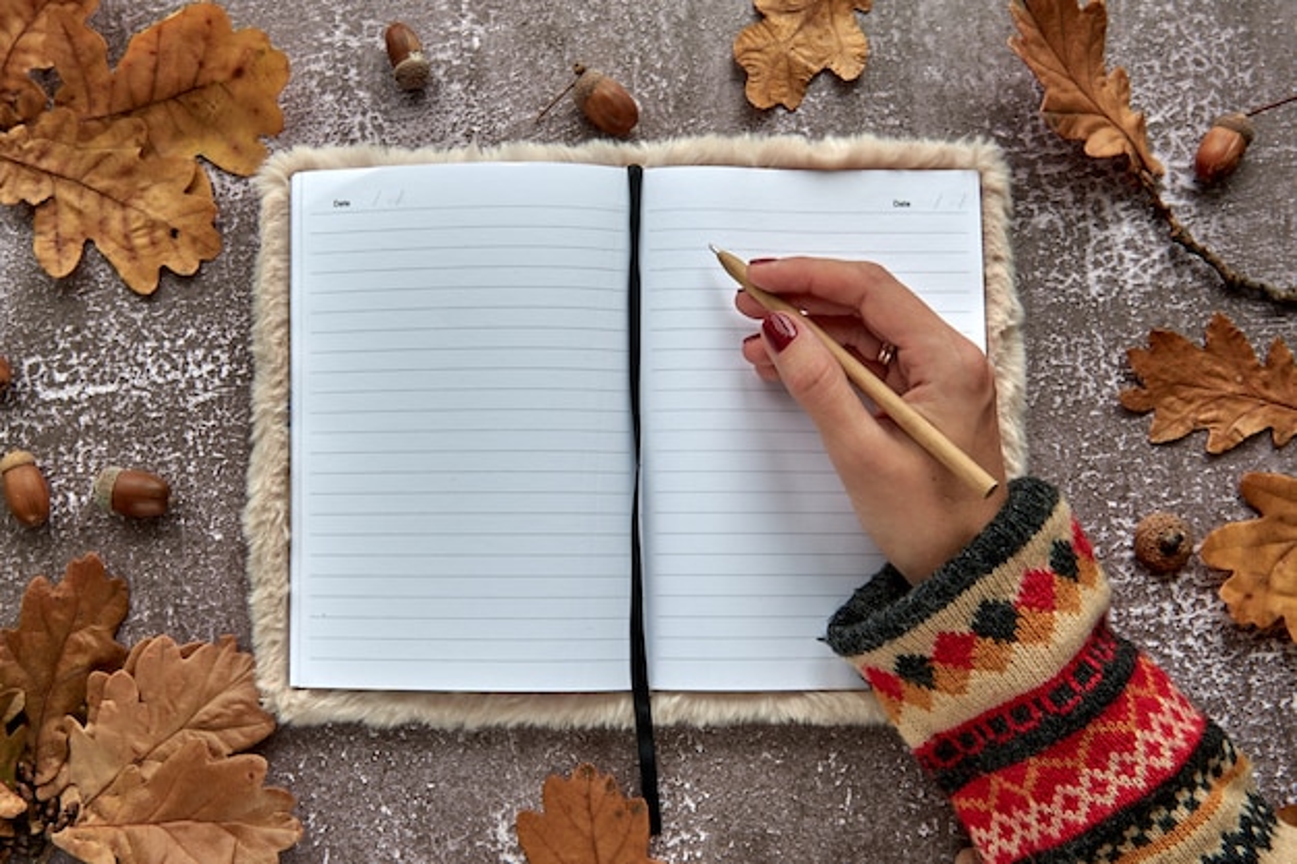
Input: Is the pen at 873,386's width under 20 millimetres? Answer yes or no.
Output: Yes
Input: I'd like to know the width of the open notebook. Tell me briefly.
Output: Best guess: 338 millimetres.
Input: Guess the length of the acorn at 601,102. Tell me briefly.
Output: Looks like 32 millimetres.
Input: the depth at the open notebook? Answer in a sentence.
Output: It's about 685 millimetres away.
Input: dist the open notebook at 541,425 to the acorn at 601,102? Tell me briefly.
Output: Best guess: 133 millimetres.
